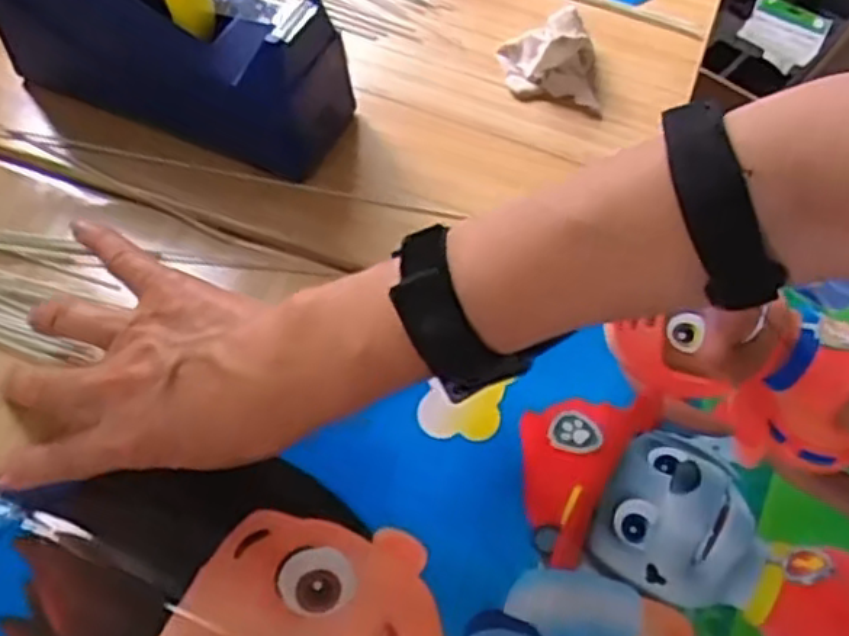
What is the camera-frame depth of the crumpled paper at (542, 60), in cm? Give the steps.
Edges: (571, 4), (572, 106)
Actual span across the view: about 6.7 cm
Span in the image = sqrt((572 - 571)^2 + (106 - 4)^2) = 102 px
Focal length: about 870 px
Depth = focal length * actual span / span in the image = 870 * 6.7 / 102 = 57.1 cm
